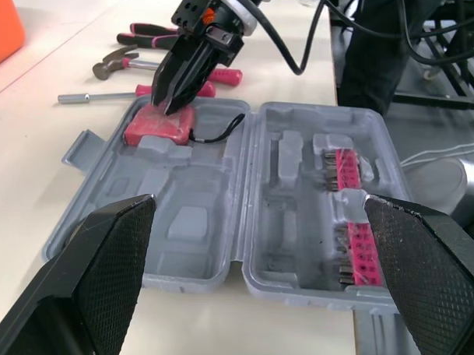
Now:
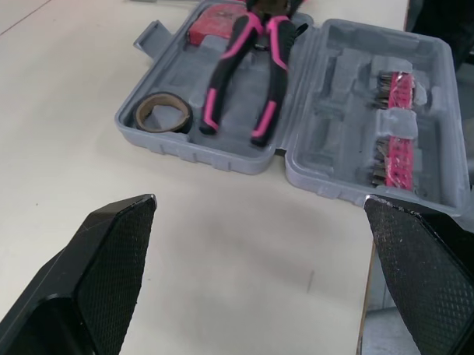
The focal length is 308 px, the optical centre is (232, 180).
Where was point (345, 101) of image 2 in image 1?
[295, 187]
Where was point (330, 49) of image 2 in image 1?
[270, 132]
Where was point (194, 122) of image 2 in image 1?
hidden
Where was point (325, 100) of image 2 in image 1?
[275, 189]
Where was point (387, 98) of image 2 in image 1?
[336, 178]
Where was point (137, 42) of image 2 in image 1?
[65, 158]
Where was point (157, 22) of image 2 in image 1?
[87, 132]
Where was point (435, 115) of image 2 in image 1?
[385, 189]
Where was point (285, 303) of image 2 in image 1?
out of view
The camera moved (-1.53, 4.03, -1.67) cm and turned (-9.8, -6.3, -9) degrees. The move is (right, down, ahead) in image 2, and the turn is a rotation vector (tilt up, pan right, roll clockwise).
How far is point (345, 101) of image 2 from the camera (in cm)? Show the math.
Match in image 1: (295, 187)
Lens distortion: small
Without the rotation = (295, 187) rotated by (9.8, 6.3, 9) degrees = (334, 147)
Shift in y = 147 − 101 = 46 px
Pixels from centre = 147 − 180 = -33 px
Depth = (focal length × move down − pixels from centre × move ahead) / shift = (308 × 4.03 − (-33) × (-1.67)) / 46 = (1241.24 − 55.11) / 46 = 1186.13 / 46 = 25.8 cm
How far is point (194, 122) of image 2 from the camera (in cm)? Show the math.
Match in image 1: hidden, so can't triangulate
Estimated depth ≈ 23.9 cm
